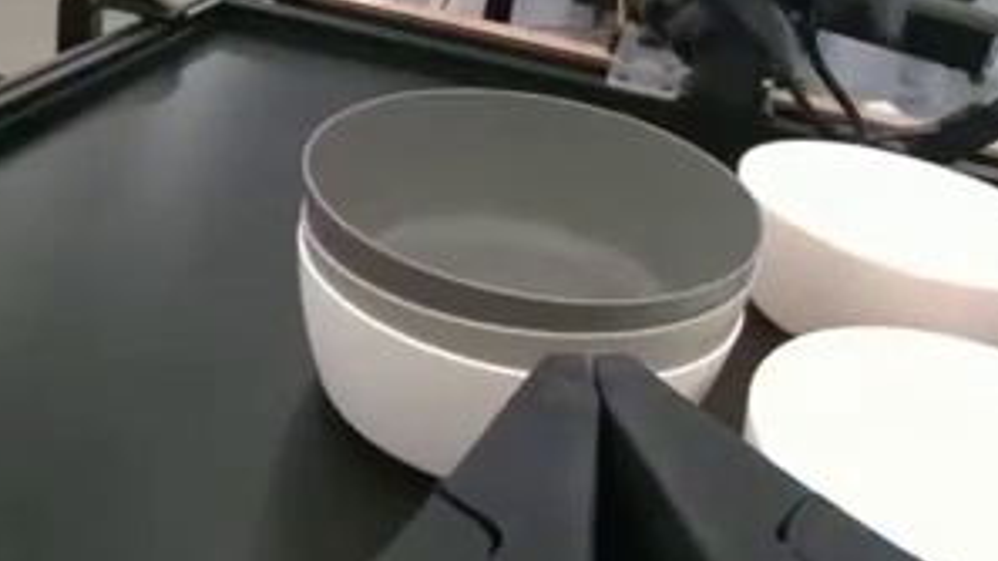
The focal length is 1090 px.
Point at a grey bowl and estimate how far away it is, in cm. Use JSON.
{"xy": [525, 220], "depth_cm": 45.6}
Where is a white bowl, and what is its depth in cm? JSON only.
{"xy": [414, 364], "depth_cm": 34.3}
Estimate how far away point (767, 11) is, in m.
0.58
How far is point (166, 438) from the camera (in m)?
0.36
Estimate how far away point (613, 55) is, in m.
0.85
